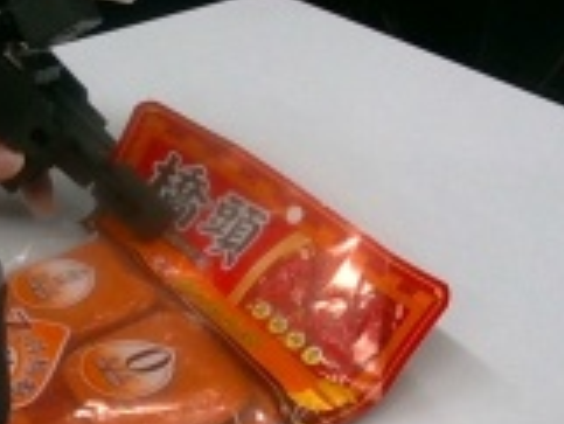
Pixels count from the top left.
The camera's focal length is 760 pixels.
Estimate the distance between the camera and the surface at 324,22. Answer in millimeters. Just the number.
661
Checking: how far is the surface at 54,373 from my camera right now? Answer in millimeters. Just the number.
308
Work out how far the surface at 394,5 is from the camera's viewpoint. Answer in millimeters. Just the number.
1653
